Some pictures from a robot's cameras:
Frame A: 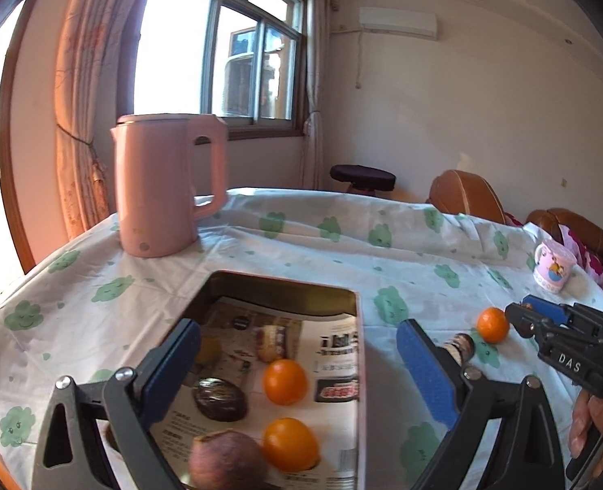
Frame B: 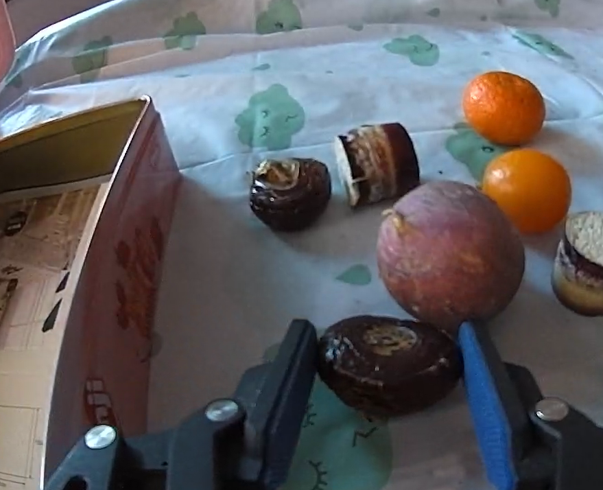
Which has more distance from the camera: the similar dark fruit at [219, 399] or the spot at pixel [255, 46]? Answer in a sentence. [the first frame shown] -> The spot at pixel [255, 46] is more distant.
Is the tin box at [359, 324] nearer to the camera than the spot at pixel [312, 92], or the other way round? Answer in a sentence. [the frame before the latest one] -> That would be the tin box at [359, 324].
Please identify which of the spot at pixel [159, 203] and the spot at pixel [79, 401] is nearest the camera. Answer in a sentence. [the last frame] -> That's the spot at pixel [79, 401].
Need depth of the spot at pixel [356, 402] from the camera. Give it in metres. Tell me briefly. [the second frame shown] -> 0.107 m or so.
